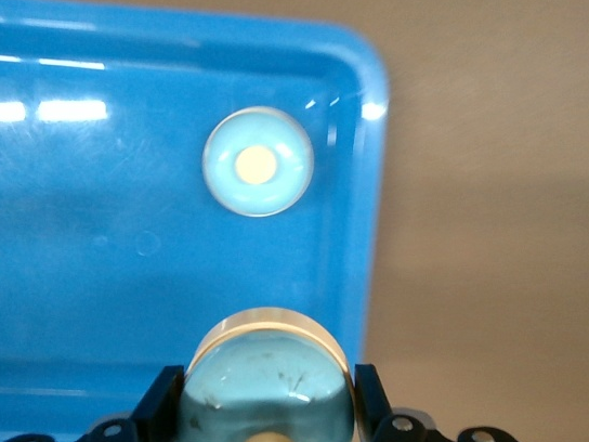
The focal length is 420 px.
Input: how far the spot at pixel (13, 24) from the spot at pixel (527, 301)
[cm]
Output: around 35.2 cm
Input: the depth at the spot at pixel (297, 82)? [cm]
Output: around 25.5 cm
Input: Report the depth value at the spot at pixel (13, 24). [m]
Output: around 0.216 m
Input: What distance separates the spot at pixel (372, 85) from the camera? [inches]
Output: around 9.0 in
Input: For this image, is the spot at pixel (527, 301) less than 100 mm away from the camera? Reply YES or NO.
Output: NO
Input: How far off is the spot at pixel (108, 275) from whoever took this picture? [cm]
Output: around 27.0 cm
